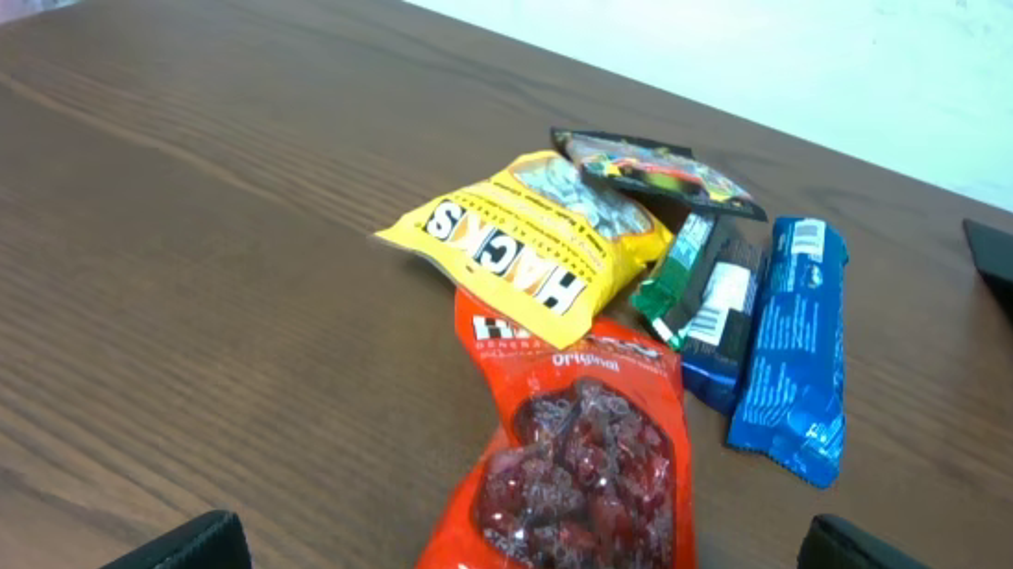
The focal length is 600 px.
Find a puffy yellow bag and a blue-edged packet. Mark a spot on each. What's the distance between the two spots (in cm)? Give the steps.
Puffy yellow bag: at (540, 239), depth: about 28.9 cm
Blue-edged packet: at (792, 418), depth: about 27.4 cm
Difference across the image: about 14.2 cm
Depth difference = 28.9 - 27.4 = 1.5 cm
Total distance = sqrt(difference across the image^2 + depth difference^2) = sqrt(14.2^2 + 1.5^2) = 14.3 cm
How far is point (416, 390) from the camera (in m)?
0.28
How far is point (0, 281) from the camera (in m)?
0.28
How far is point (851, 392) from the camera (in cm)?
33.1
